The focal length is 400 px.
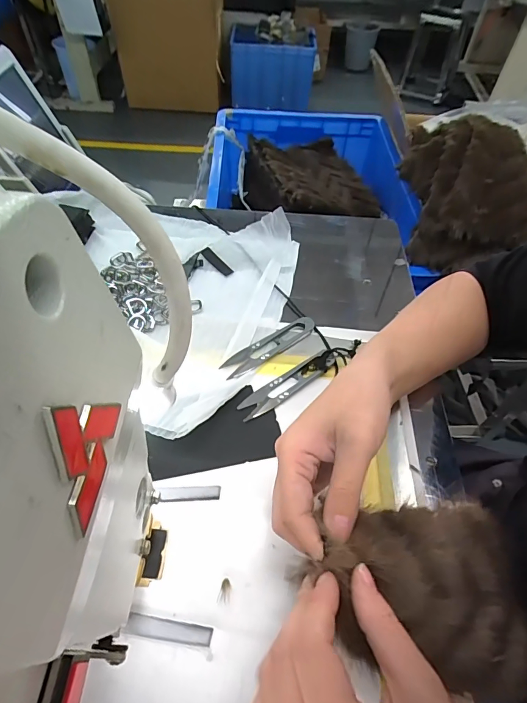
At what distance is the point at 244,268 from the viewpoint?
0.449m

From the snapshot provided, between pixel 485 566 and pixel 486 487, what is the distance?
0.225 meters

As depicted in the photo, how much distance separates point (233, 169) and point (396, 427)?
708mm

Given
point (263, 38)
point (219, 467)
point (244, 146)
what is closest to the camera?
point (219, 467)

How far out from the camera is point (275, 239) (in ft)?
1.427

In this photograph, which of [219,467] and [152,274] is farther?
[152,274]

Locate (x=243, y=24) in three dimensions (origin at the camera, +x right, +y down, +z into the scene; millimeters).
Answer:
(-114, -1882, 2314)

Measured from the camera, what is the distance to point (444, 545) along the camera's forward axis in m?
0.222

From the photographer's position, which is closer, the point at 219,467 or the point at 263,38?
the point at 219,467

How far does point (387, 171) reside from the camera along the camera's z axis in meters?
0.855

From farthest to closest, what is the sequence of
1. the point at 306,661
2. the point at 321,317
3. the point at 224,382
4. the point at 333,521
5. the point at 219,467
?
the point at 321,317, the point at 224,382, the point at 219,467, the point at 333,521, the point at 306,661

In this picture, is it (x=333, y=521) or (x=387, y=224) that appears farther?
(x=387, y=224)

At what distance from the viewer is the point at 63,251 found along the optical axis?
10.0cm

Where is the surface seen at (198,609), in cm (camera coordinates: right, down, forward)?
(-4.2, 16.6, 25.8)

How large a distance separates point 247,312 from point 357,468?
0.222 metres

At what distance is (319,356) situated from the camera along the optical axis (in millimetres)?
373

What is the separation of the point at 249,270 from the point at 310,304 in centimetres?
8.0

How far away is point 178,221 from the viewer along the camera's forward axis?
497mm

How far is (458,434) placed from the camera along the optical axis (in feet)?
3.252

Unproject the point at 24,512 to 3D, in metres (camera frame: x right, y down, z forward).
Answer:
(-0.051, 0.034, 0.086)

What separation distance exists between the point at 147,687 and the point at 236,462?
0.144 meters

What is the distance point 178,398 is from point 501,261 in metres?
0.305

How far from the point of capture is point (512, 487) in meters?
0.437
